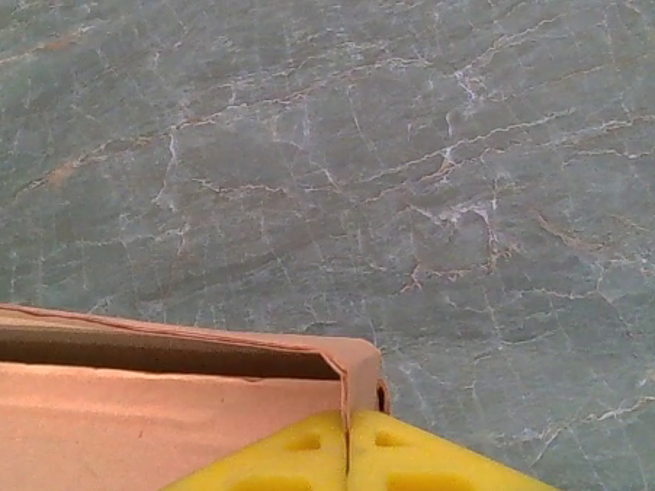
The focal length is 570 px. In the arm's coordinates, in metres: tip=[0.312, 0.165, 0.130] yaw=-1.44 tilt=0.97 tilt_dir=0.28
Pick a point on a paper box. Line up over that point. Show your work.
Paper box: at (98, 426)
Where the gripper would land: (424, 487)
Error right in the picture ≈ -0.053 m
Error up in the picture ≈ 0.005 m
Picture right, in the arm's axes = (cos(yaw), sin(yaw)) = (cos(-1.44), sin(-1.44)) = (0.130, -0.991)
Picture up, in the arm's axes = (-sin(yaw), cos(yaw)) = (0.991, 0.130)
Move = error right × picture right + error up × picture up = -0.053 × (0.130, -0.991) + 0.005 × (0.991, 0.130) = (-0.002, 0.053) m
Target = tip + move = (0.312, 0.165) + (-0.002, 0.053) = (0.310, 0.218) m
Length of the move = √((-0.002)² + 0.053²) = 0.053 m
Lined up to begin with (within 0.02 m)? 0.053 ≥ 0.02, so no
